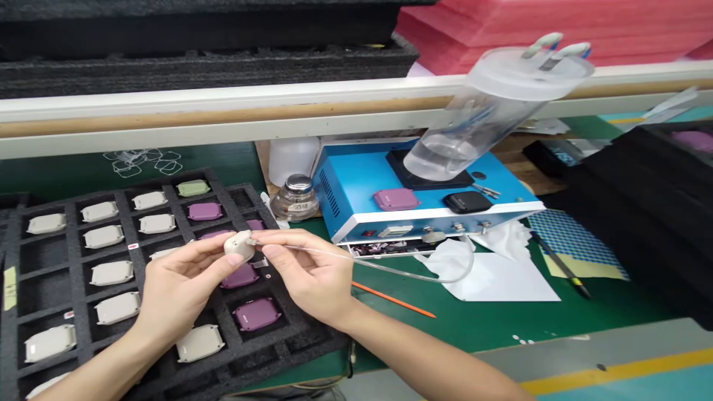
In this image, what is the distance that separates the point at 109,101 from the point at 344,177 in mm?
279

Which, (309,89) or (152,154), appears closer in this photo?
(309,89)

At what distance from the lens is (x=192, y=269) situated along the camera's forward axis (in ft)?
0.67

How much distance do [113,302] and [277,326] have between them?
202 millimetres

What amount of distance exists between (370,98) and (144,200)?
350 millimetres

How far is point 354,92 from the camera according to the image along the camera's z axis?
274mm

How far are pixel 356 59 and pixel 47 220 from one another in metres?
0.47

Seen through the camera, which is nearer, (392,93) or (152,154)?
(392,93)

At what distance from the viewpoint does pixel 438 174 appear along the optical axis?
0.37 meters

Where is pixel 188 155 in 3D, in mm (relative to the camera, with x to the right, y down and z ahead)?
(-373, -144, 476)

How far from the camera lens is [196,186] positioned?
33.7 cm

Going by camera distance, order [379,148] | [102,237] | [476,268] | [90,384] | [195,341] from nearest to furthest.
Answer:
[90,384] < [195,341] < [102,237] < [379,148] < [476,268]

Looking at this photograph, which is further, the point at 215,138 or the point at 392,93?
the point at 392,93

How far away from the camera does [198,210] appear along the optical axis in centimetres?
30.8

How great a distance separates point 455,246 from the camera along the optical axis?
455 mm

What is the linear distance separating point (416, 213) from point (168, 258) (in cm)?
28.9

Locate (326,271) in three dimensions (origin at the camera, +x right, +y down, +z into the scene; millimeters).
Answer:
(-25, 85, 215)

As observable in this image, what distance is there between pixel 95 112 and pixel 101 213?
0.694ft

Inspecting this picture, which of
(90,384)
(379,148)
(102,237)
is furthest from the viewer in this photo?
(379,148)

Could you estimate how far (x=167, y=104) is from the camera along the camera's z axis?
0.19 meters

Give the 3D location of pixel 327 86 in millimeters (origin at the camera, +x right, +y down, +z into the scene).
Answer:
(-31, -149, 263)

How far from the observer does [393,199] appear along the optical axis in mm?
326

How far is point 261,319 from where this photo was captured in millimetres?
239
